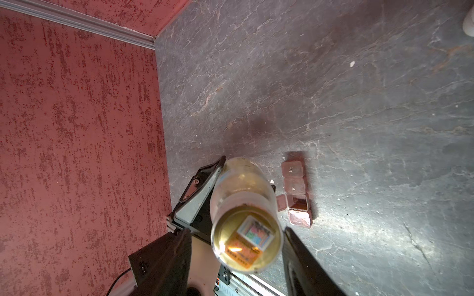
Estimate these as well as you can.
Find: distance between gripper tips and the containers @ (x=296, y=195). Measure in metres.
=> 0.245
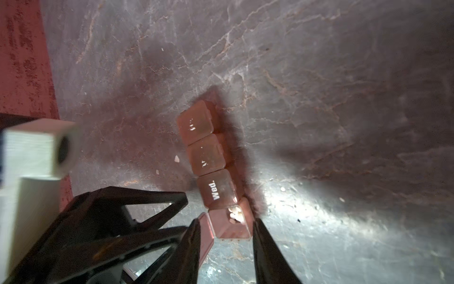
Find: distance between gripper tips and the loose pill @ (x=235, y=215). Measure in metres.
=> 0.039
